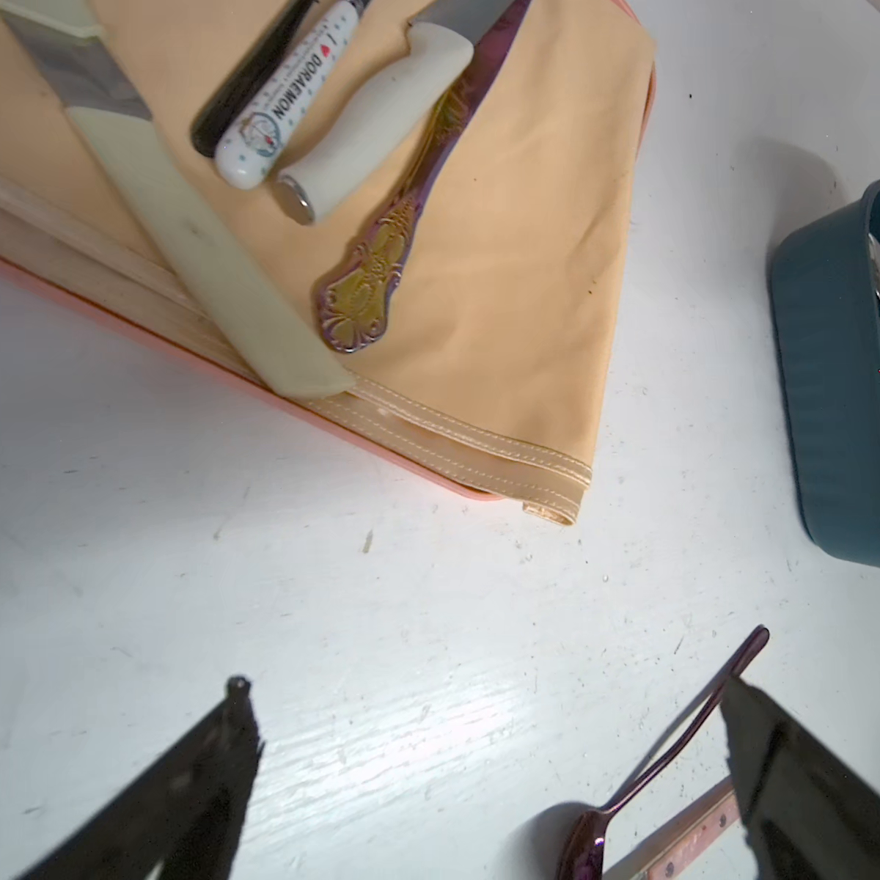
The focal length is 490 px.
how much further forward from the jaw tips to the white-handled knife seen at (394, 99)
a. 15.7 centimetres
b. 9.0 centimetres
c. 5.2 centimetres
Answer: a.
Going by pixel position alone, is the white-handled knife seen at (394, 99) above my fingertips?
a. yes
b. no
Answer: a.
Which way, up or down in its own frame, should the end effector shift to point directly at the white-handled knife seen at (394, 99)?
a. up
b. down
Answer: a.
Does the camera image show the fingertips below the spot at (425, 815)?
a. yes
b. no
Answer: b.
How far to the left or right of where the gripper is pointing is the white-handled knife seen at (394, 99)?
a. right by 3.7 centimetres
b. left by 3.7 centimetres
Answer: b.
